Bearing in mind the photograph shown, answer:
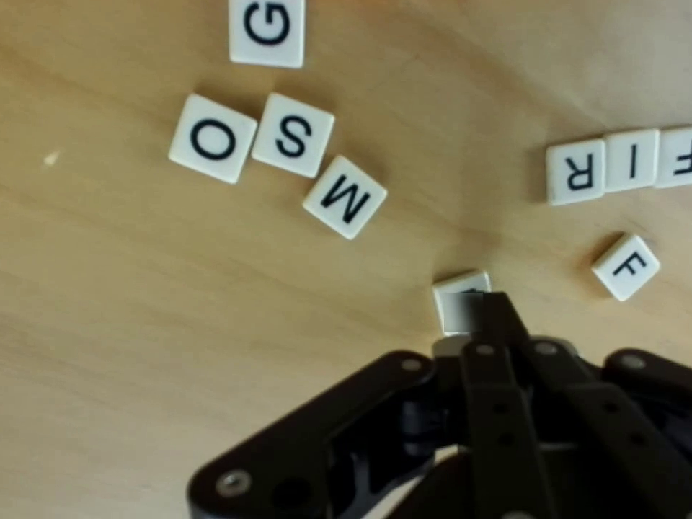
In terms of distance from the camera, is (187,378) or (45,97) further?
(187,378)

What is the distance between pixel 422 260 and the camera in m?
0.170

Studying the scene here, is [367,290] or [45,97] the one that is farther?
[367,290]

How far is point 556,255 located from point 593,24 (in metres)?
0.073

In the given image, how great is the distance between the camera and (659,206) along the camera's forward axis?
174mm

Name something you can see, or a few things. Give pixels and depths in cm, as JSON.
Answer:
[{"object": "tile", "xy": [453, 298], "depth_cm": 17.2}]

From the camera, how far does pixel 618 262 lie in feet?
0.576

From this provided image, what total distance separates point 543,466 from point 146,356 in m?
0.130

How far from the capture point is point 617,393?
0.097 m

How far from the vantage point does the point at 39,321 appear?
163mm

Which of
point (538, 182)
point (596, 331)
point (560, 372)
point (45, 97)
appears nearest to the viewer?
point (560, 372)

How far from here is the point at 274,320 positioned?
0.561 feet

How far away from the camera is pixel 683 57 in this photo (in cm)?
15.8

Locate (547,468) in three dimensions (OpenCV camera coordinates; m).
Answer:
(0.034, 0.036, 0.087)

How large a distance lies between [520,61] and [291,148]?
0.072 metres

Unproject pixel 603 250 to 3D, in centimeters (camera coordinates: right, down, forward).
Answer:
(9.0, -0.3, 17.8)

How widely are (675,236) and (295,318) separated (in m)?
0.136

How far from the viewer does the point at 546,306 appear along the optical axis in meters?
0.182
